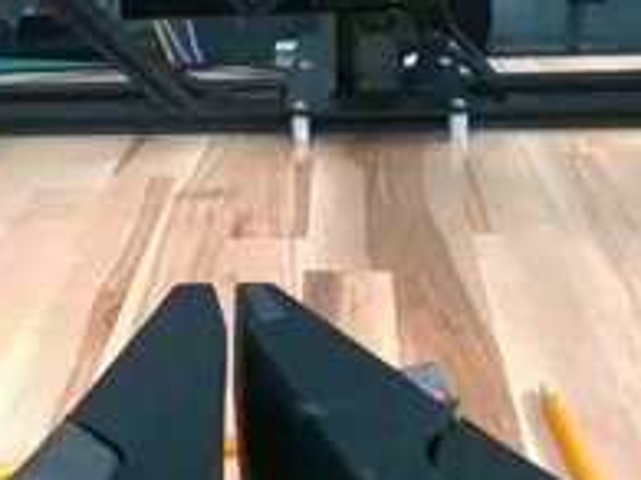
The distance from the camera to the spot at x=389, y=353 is 486 millimetres.
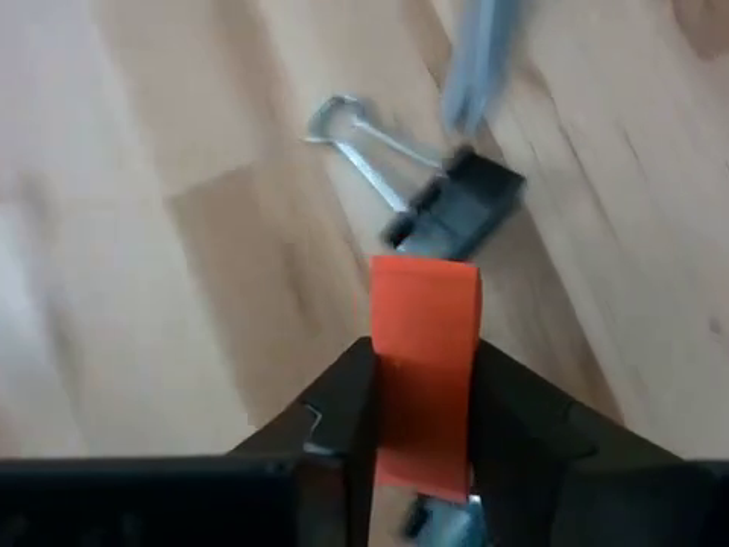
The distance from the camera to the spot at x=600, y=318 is 125 millimetres.
